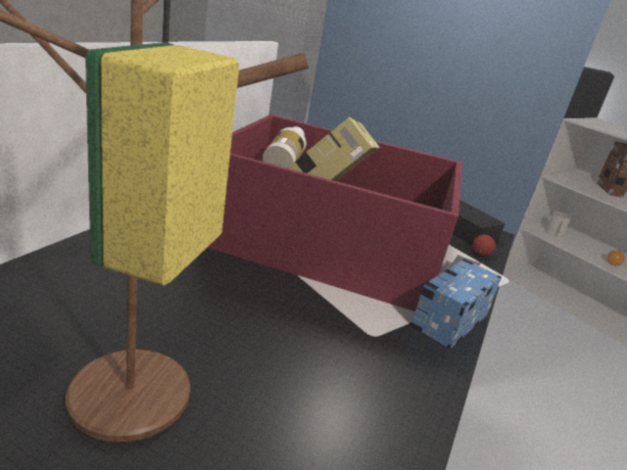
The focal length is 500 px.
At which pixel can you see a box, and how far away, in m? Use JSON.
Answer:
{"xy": [455, 302], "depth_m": 0.683}

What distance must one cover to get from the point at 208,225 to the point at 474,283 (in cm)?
56.0

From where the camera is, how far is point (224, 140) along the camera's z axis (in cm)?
25.4

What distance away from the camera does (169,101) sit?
195mm

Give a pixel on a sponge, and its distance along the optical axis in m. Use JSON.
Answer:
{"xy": [157, 155], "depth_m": 0.206}

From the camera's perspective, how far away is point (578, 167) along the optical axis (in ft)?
7.618

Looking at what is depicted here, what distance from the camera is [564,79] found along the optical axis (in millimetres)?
1160

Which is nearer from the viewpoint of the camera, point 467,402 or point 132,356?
point 132,356

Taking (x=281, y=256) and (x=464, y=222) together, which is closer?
(x=281, y=256)

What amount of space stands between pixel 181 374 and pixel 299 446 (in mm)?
151

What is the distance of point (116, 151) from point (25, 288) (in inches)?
21.75

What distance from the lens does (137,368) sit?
21.67 inches

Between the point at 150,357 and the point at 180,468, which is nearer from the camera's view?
the point at 180,468

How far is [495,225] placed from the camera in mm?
1042

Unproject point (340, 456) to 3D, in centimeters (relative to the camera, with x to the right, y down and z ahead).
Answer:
(2.8, 22.7, 51.0)

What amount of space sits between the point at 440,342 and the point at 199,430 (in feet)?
1.195

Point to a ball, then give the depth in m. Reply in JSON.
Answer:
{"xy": [484, 245], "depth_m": 0.981}

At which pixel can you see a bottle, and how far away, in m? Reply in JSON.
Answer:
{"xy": [285, 147], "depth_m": 0.876}

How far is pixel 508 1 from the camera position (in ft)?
3.794

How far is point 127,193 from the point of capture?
0.217 m

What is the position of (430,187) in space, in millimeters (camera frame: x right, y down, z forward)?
(232, -94, 990)
